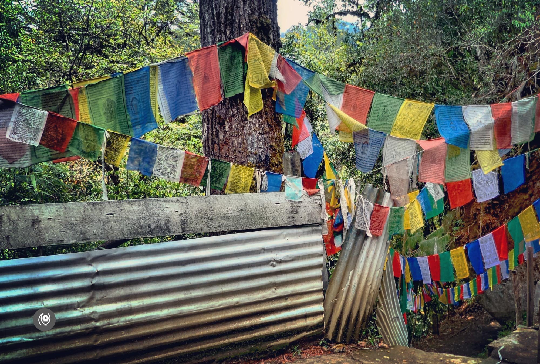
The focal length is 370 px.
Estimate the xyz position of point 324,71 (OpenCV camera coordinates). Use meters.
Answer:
(1.36, -2.74, 9.09)

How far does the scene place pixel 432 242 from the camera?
732 centimetres

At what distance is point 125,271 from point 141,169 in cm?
86

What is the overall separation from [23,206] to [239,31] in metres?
2.65

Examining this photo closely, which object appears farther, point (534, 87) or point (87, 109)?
point (534, 87)

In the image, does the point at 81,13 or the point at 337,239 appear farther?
the point at 81,13

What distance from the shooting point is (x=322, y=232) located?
10.8ft

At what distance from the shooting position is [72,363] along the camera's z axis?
2.31 metres

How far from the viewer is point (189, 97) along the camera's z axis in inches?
129

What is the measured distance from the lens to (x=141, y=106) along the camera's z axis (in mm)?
3064

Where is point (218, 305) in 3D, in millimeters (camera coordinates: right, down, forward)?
(-383, 926, 2752)

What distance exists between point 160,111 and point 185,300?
5.23 feet

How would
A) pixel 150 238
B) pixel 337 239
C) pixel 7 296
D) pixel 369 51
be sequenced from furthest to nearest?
pixel 369 51
pixel 150 238
pixel 337 239
pixel 7 296

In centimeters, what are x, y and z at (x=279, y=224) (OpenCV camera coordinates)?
(8, 36, 305)

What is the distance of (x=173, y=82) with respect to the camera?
3201 mm

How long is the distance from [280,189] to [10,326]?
2307mm

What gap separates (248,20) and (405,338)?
3.67 metres

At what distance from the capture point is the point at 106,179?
23.1 feet

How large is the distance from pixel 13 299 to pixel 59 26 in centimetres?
943

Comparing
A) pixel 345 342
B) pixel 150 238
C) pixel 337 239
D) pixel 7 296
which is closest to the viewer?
pixel 7 296

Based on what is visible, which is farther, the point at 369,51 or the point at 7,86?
the point at 369,51

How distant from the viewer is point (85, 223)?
238 centimetres

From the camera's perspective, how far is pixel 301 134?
434 centimetres
